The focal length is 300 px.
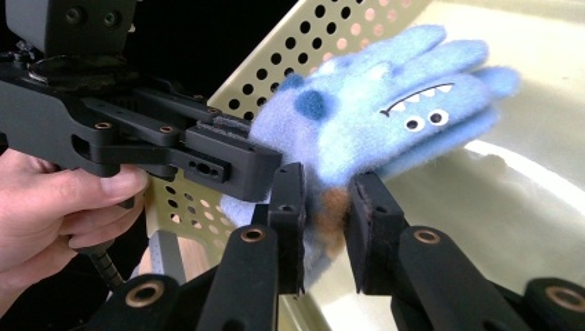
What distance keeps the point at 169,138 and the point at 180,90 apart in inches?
2.72

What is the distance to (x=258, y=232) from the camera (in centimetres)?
6.8

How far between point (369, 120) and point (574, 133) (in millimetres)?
127

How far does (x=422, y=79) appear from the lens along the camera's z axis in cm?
9.2

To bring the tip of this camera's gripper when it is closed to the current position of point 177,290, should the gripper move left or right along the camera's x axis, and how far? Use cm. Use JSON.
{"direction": "left", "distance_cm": 3.0}

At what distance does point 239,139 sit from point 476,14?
20.4 cm

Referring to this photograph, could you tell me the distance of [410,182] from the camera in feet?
0.62

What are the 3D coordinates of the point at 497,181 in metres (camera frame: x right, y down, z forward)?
(0.109, 0.008, 0.158)

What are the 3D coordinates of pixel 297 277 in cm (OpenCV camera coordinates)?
(0.1, 2.7, 7.3)

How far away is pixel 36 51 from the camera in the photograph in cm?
13.3

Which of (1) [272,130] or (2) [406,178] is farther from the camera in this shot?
(2) [406,178]

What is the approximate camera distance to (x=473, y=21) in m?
0.21

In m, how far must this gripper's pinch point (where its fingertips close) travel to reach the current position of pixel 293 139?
0.02

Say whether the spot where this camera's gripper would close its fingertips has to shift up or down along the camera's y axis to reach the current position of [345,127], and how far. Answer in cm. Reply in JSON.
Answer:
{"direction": "up", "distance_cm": 2.1}

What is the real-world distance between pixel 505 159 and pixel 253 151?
137mm

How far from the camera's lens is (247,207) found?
0.13 meters

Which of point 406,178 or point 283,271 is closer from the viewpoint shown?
point 283,271

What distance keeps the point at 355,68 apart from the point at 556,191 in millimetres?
118

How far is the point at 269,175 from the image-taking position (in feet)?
0.39

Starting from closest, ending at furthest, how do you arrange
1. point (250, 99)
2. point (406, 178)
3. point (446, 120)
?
point (446, 120) < point (406, 178) < point (250, 99)

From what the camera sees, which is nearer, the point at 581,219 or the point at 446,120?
the point at 446,120

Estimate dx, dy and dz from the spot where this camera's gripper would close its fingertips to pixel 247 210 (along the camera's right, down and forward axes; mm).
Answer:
(-27, 10, 15)

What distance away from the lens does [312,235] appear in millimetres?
93

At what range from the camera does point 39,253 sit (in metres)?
0.16

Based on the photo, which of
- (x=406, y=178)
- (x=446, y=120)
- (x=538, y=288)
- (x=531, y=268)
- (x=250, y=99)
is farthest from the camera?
(x=250, y=99)

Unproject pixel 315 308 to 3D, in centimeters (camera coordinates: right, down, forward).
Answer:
(1.5, 8.9, 18.7)

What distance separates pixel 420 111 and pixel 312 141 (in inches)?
1.66
